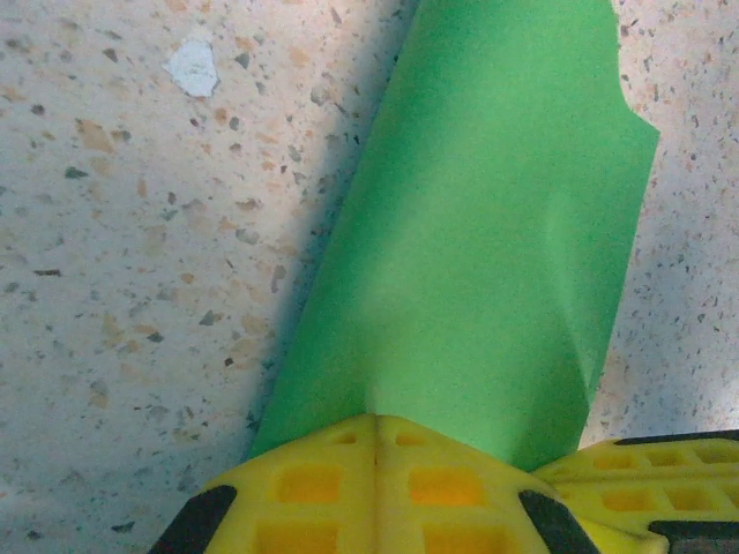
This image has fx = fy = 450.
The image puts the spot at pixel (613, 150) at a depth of 0.120 m.
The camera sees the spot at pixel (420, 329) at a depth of 0.097 m.
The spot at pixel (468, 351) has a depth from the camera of 0.105 m.
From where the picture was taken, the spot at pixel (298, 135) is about 0.080 m away.
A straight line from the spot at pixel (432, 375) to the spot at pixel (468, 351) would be 0.011 m long.
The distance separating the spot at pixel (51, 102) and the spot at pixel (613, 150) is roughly 0.125 m.
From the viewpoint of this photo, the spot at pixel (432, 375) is 0.100 m away.
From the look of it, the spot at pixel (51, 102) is 0.063 m from the camera.
